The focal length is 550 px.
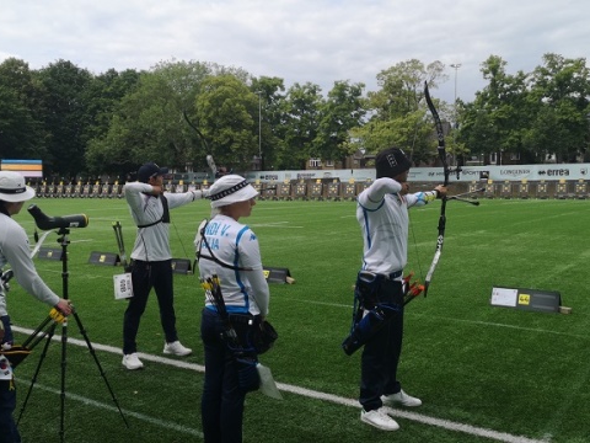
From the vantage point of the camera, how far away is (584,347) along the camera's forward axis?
21.6 feet

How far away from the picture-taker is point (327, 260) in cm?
1336

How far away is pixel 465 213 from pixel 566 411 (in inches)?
919

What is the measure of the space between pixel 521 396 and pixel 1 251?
454 cm

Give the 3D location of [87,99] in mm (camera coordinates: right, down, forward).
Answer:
(-29419, -17375, 78759)

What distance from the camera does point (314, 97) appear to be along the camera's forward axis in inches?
2679

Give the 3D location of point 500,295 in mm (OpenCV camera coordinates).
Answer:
(3192, 1153, 8564)

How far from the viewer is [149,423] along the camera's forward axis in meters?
4.66

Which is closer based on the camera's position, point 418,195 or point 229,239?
point 229,239

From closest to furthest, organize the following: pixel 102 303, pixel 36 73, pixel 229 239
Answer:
pixel 229 239
pixel 102 303
pixel 36 73

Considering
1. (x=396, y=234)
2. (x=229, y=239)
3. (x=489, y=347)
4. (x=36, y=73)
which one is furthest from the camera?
(x=36, y=73)

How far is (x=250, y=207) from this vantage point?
375 cm

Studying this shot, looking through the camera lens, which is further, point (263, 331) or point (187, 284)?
point (187, 284)

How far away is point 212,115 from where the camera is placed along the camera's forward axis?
61.4 meters

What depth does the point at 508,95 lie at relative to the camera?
6052cm

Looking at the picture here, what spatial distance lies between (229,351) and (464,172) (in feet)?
170

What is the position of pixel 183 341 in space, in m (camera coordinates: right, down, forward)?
(-1.42, 1.53, 7.08)

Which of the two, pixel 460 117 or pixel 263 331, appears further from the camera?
pixel 460 117

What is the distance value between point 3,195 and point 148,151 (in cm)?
6469

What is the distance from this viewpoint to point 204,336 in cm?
363

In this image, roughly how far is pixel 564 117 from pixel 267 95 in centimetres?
3499

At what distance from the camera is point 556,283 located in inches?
404

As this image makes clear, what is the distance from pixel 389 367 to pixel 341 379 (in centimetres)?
89
